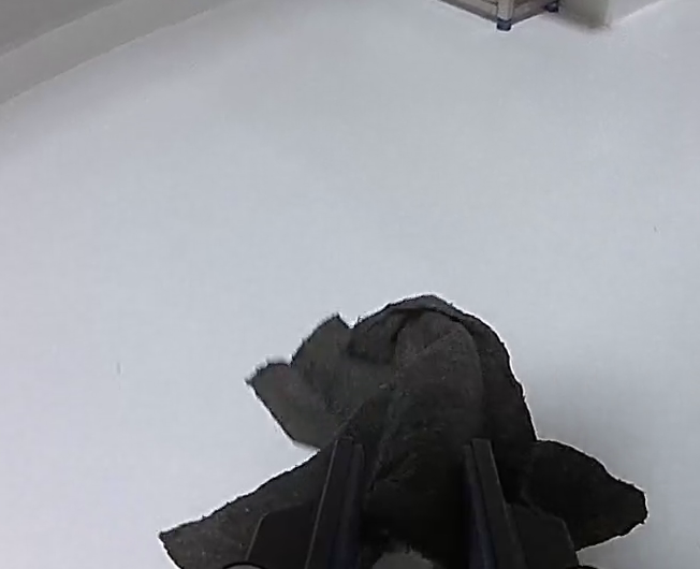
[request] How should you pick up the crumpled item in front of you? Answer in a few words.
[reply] Pinch a raised fold and lift
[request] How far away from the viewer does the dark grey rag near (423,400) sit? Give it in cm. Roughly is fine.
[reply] ~13 cm.
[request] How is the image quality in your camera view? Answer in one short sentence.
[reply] The picture is somewhat soft and grainy, with little detail in the dark areas.
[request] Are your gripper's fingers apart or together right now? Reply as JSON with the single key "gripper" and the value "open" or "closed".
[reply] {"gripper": "open"}
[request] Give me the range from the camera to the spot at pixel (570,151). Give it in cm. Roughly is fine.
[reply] ~39 cm.
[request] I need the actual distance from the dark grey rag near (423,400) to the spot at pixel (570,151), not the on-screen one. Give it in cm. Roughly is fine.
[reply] ~31 cm.
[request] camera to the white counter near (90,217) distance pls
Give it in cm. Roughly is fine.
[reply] ~37 cm.
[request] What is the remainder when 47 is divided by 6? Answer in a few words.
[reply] The remainder is 5
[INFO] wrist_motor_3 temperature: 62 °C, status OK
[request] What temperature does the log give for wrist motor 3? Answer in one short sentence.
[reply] The log gives wrist motor 3 a temperature of 62 °C.
